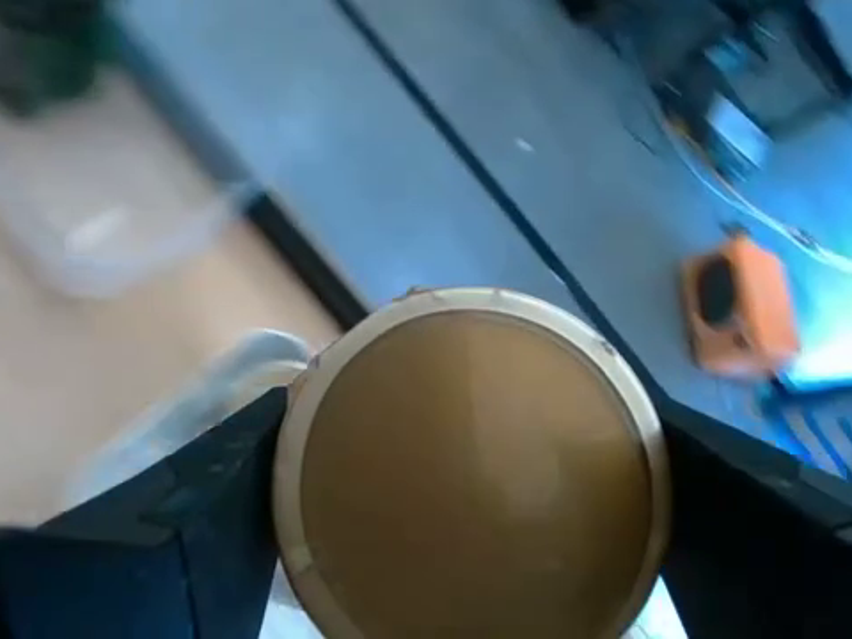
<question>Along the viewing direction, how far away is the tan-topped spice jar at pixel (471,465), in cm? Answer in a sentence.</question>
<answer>It's roughly 8.4 centimeters from the lens.</answer>
